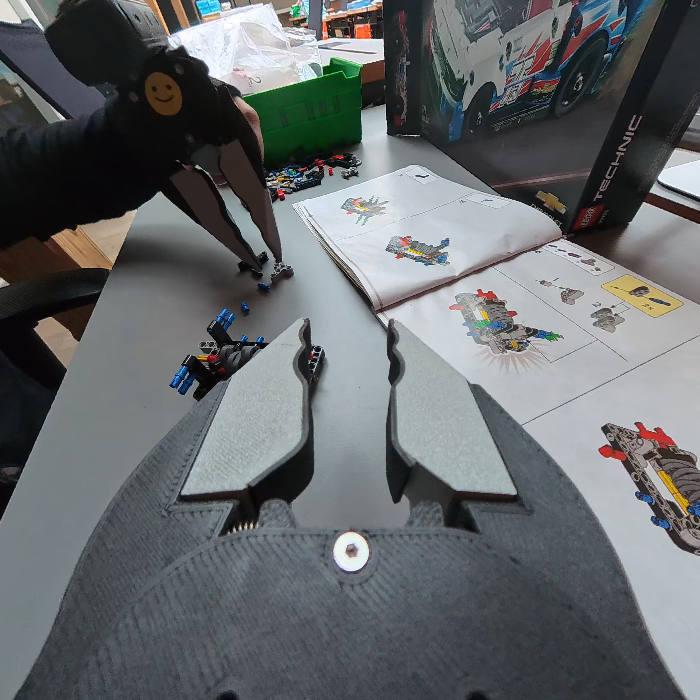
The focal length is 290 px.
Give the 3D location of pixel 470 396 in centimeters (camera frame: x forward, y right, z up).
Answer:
(8.9, 3.6, -1.4)

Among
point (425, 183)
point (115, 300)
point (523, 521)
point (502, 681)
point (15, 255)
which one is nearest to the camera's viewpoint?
point (502, 681)

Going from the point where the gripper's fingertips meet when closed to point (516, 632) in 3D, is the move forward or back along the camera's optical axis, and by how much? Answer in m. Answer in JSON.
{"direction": "back", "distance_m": 0.111}

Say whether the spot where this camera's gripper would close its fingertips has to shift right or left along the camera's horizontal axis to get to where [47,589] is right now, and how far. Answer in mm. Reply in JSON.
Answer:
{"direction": "left", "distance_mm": 160}

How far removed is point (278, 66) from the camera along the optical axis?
1.741ft

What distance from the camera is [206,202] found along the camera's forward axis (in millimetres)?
258

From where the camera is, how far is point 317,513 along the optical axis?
0.159 m

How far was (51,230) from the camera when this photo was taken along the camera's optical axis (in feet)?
1.167

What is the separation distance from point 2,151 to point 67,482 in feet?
1.175

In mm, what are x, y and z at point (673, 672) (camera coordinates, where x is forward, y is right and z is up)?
(105, 115, -115)

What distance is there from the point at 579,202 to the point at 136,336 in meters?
0.419

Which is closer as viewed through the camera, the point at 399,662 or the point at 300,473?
the point at 399,662

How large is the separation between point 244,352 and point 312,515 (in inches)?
4.35

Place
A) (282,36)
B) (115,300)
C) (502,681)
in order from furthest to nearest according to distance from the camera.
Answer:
(282,36), (115,300), (502,681)

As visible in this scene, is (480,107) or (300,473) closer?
(300,473)

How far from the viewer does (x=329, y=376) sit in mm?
217

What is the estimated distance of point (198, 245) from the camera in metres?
0.386

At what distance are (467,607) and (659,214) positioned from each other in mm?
400

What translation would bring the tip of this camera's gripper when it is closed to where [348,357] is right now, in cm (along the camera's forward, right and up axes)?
(7.4, -0.1, -2.0)

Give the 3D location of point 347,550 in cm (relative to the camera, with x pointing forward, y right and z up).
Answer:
(5.2, 0.0, -3.5)

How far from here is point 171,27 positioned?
425.7cm

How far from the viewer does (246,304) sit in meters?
0.289

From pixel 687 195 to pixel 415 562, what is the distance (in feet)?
1.470

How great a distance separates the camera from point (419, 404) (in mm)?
86

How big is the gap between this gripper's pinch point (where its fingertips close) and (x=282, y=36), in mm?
682

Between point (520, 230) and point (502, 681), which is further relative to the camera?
point (520, 230)
